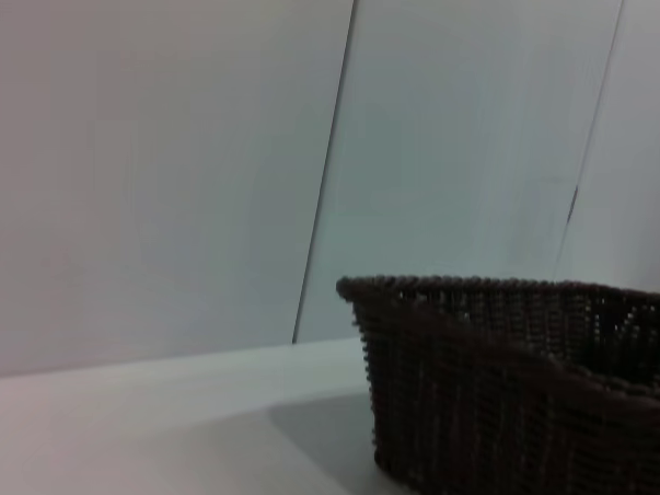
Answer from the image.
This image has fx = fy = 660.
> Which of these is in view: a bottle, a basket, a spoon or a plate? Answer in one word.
Basket
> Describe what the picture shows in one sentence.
A dark woven basket sits on a white surface in front of pale panels with thin dark seams.
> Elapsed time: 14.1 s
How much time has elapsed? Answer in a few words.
14.1 s
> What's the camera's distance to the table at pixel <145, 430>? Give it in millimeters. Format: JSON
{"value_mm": 397}
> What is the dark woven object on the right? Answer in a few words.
A wicker-style basket
